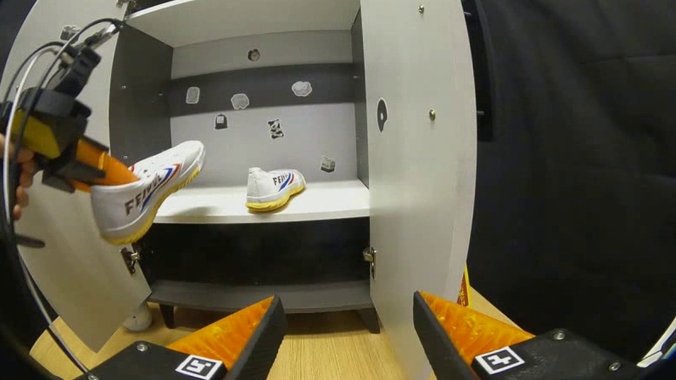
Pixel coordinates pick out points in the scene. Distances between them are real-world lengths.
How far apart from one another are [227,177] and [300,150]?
21.2 centimetres

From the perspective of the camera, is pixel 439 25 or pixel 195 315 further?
pixel 195 315

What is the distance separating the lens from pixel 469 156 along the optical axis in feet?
0.55

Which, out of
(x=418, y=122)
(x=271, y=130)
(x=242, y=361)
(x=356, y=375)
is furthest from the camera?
(x=271, y=130)

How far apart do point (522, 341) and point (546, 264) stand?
3.438 feet

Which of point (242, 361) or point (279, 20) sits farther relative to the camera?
point (279, 20)

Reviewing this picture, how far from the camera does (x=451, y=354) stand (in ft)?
0.28

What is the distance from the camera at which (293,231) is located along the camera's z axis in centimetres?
76.7

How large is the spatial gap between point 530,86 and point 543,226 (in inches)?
23.34

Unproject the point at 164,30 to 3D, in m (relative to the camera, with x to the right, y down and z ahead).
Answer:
(-0.410, -0.410, 0.429)

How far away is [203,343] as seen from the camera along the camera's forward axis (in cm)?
9.3

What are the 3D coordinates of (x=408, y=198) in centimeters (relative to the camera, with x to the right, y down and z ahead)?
(7.1, 1.0, 26.9)

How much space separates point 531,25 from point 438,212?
106.6 cm

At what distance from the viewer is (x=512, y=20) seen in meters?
0.71

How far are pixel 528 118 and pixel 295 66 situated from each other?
2.742ft

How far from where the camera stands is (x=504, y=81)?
0.84m

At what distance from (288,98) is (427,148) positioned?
52.8 cm

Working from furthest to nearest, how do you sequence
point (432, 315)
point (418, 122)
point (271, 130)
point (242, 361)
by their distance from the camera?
point (271, 130), point (418, 122), point (432, 315), point (242, 361)

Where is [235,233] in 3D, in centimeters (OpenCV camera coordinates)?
(-29.2, 14.5, 73.0)

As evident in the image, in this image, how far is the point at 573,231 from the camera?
2.224 feet

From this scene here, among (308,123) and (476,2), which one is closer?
(476,2)

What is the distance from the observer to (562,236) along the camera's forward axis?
72.1 cm

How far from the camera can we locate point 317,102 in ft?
2.16
